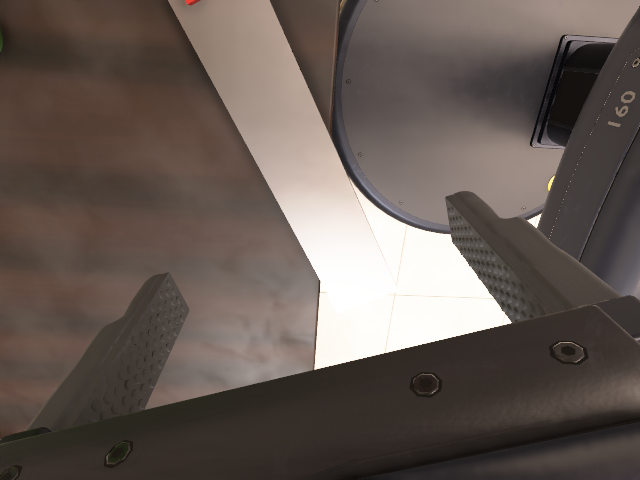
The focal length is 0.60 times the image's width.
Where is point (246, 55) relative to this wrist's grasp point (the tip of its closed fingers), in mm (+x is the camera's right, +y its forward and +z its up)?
(-30, 25, 92)

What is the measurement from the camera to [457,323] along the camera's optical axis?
1.25m

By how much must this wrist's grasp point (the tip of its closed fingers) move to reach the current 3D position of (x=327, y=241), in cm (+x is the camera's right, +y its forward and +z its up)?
(0.9, 6.9, 0.6)

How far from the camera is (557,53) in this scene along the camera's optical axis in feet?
2.19

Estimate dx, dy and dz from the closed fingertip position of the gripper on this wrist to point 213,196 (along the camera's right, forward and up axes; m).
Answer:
(-0.055, 0.063, 0.031)

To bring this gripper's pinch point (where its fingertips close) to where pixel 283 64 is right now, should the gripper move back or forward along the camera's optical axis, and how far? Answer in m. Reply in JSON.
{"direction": "forward", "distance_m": 0.027}

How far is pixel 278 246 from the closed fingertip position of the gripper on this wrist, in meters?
0.08

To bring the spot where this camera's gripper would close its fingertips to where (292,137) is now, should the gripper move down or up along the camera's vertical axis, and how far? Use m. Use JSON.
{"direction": "up", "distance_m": 0.058}

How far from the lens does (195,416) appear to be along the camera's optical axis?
2.60 inches

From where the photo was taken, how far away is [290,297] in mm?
250

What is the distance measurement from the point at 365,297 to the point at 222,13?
0.551 ft

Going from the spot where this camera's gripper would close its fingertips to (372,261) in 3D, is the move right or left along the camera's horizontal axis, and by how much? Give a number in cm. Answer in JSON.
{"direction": "right", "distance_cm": 3.5}

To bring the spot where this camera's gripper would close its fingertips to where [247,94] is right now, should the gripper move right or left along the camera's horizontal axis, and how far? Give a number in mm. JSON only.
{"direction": "left", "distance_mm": 31}

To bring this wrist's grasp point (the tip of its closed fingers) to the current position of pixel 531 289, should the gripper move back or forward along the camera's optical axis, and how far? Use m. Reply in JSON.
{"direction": "back", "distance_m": 0.067}

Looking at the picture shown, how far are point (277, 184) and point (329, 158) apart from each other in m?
0.03

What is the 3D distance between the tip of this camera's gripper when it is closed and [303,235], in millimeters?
67

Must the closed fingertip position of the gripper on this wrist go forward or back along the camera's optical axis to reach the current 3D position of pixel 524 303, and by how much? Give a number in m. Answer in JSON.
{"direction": "back", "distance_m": 0.062}

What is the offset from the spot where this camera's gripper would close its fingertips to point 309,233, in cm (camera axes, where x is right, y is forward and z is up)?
(-0.2, 6.6, 1.0)

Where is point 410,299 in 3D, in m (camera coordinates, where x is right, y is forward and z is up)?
(0.277, 1.199, -0.182)

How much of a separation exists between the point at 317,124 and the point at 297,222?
0.05 meters
